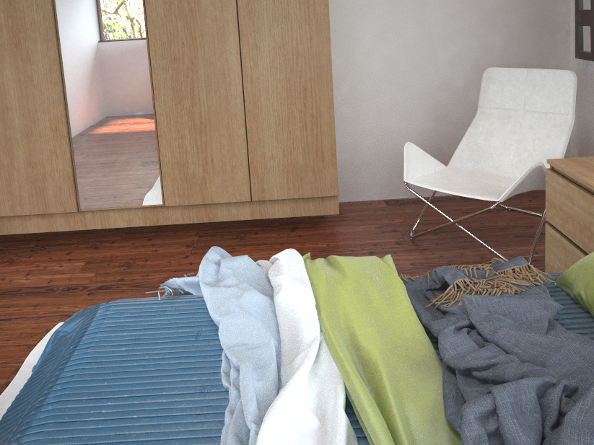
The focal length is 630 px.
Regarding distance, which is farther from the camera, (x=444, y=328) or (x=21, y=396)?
(x=21, y=396)

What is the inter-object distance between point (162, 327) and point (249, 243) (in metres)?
1.44

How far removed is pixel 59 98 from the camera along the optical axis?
3.00 metres

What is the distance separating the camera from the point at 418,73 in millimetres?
3589

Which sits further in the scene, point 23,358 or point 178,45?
point 178,45

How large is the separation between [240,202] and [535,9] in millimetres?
2009

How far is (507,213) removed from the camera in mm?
3479

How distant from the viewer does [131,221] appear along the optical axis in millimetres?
3255

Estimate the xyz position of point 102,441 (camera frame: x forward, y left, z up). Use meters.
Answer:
(1.42, 0.41, -0.45)

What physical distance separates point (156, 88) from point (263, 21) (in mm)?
614

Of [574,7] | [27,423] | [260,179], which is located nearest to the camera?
[27,423]

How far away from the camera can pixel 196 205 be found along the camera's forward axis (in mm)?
3236

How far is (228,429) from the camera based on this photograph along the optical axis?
1.38 meters

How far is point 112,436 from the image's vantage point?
1.43 metres

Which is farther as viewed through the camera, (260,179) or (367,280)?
(260,179)

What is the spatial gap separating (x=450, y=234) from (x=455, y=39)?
115 cm

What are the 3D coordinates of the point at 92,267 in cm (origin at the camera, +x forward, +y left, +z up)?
(310, 98, -21)

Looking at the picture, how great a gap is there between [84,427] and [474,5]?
2995mm

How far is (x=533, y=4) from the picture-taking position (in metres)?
3.47

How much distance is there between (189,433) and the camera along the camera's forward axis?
1.43 metres

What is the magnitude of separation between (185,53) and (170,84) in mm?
167

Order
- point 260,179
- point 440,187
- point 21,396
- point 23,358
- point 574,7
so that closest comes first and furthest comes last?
point 21,396 < point 23,358 < point 440,187 < point 260,179 < point 574,7

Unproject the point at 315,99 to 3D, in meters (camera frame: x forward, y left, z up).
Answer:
(3.03, -0.09, 0.60)
